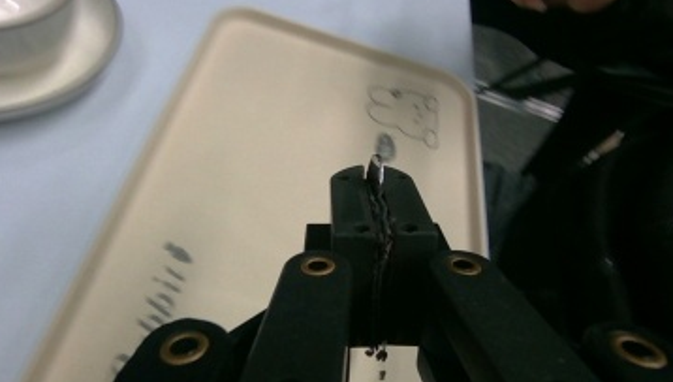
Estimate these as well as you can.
Input: Can you tell how far point (536, 106) is from the camera? Give it in centimetres.
Output: 153.0 cm
Input: How far is point (406, 366) from me, looking through this camera? Give it in centimetres.
Output: 26.9 cm
Input: Estimate how far point (175, 63) lies from point (536, 106) in the physical scene. Give it in centimetres.
Output: 149.0 cm
